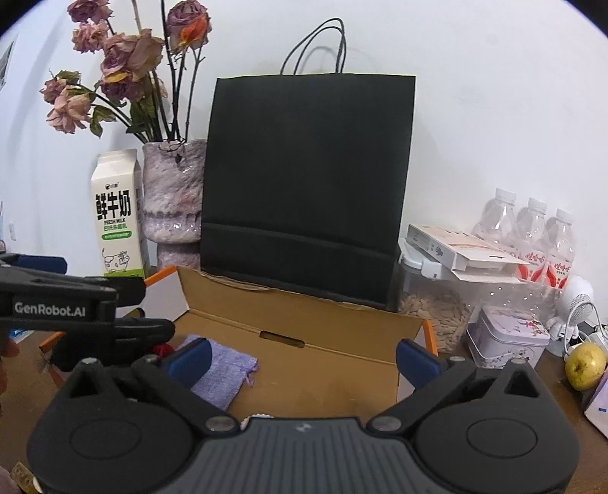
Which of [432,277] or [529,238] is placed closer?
[432,277]

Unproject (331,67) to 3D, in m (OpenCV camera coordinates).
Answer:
(0.039, -0.308, 0.338)

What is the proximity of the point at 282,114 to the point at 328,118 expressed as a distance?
0.056 metres

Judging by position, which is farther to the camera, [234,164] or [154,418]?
[234,164]

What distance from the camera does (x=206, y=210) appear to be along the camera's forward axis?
0.353 meters

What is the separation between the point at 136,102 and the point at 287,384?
1.293 ft

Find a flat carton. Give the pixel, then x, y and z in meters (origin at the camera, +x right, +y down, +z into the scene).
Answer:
(459,247), at (0.168, -0.029, 0.273)

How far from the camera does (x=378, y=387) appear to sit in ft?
0.916

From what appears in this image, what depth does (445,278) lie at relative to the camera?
0.927 ft

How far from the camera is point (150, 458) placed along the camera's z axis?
4.0cm

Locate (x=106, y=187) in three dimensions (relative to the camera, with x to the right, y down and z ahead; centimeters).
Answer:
(-28.7, -12.6, 32.1)

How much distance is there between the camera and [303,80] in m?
0.267

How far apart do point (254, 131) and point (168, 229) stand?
17.6cm

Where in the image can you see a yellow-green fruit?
[585, 366]

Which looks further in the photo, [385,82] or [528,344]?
[528,344]

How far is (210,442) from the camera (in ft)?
0.158

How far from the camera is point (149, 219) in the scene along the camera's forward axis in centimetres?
36.1

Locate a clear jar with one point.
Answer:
(433, 303)

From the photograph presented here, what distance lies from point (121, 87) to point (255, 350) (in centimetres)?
36.5

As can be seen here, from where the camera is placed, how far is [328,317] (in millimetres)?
315

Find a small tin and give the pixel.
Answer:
(507,336)

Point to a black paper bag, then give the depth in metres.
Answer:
(307, 186), 0.307 metres
